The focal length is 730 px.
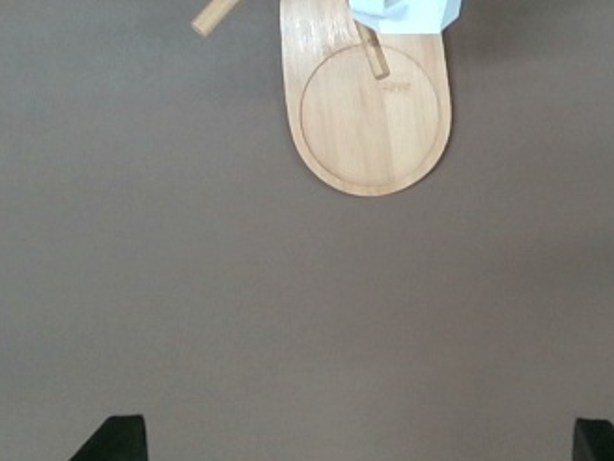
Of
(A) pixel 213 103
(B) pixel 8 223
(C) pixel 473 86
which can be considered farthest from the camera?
(B) pixel 8 223

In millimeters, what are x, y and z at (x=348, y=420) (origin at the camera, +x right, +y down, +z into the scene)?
(39, 173, 673)

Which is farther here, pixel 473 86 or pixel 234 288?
pixel 234 288

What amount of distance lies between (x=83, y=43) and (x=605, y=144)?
1.496 feet

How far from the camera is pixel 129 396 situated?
70.2 centimetres

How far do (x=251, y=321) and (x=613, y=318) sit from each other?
1.059 feet

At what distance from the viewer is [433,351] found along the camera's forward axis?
0.646m

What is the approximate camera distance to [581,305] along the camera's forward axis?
61.6cm

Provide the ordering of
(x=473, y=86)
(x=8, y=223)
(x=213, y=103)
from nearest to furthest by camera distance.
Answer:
(x=473, y=86) < (x=213, y=103) < (x=8, y=223)

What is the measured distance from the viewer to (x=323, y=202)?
63.6cm

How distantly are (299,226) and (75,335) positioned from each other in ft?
0.759

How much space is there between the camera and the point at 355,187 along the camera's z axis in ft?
2.035

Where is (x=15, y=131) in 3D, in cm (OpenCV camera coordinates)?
(-25.2, -8.8, 66.7)

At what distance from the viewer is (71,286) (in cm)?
68.8

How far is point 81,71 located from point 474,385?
1.451ft

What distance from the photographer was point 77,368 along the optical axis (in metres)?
0.704

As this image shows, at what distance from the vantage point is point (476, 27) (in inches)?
23.02

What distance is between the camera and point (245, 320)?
0.669 metres

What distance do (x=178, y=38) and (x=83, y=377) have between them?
0.323 m

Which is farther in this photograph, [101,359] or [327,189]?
[101,359]

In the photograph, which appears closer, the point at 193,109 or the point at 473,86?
the point at 473,86

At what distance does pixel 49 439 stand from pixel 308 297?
28.4 cm

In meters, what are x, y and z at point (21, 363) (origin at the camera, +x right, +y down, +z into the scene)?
(-0.259, 0.120, 0.711)
